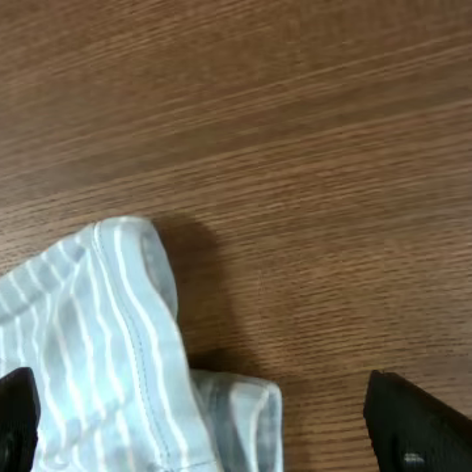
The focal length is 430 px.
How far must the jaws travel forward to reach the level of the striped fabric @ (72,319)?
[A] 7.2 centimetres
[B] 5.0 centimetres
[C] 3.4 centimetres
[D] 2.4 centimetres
[A]
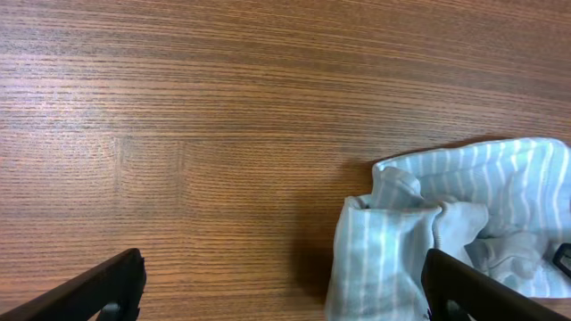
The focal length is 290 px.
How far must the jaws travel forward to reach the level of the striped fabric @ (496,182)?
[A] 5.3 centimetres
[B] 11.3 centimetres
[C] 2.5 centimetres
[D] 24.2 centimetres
[B]
